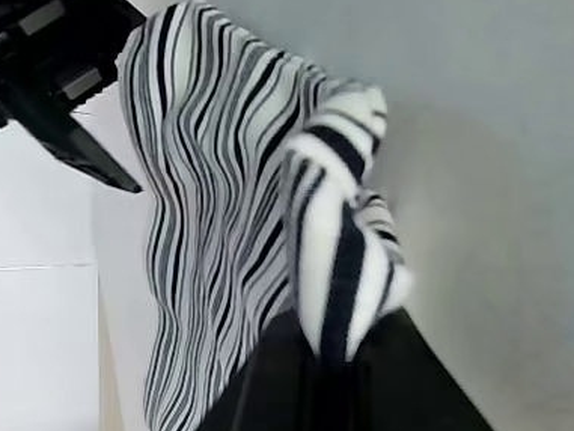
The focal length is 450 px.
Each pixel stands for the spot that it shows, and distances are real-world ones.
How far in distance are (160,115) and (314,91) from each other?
0.256ft

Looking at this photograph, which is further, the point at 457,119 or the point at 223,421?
the point at 457,119

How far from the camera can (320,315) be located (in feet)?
0.23

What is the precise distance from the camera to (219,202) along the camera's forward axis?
167 millimetres

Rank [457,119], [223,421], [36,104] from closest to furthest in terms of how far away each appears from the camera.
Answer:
[223,421], [457,119], [36,104]

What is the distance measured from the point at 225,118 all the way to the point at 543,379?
121 millimetres

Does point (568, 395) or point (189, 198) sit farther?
point (189, 198)

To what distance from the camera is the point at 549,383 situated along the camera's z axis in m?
0.07

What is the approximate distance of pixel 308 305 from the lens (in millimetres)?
70

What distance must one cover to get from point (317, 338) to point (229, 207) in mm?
98

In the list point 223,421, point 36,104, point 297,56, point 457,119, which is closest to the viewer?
point 223,421

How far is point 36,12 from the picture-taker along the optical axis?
0.23 metres

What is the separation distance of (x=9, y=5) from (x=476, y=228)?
0.23 m

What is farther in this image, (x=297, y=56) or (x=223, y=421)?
(x=297, y=56)

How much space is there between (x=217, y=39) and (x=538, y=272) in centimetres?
12.7

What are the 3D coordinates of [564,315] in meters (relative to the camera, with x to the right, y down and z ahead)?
(0.047, 0.017, 0.075)

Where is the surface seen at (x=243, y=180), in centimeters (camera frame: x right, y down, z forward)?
(-1.4, -1.1, 15.2)

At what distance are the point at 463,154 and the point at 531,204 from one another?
18mm

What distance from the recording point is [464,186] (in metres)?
0.09

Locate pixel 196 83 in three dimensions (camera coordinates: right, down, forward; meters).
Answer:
(-0.031, -0.045, 0.170)

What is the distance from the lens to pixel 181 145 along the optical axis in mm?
180

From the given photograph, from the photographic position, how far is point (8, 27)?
0.737ft

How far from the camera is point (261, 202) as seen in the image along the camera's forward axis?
0.14 m
